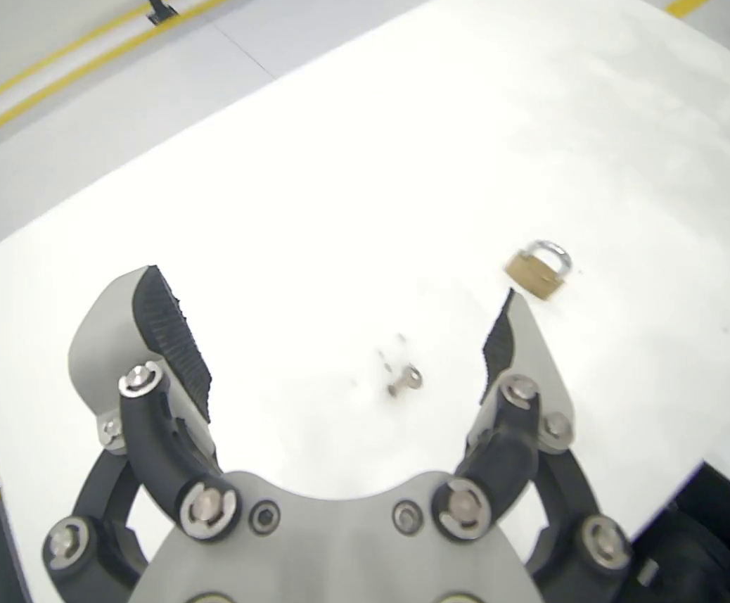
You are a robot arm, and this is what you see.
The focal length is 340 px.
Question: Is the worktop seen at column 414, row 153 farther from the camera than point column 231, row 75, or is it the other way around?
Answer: point column 231, row 75

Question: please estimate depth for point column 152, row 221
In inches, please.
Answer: 14.4

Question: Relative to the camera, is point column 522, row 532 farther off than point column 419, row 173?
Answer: No

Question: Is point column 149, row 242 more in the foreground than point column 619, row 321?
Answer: No

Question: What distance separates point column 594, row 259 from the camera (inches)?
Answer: 12.7

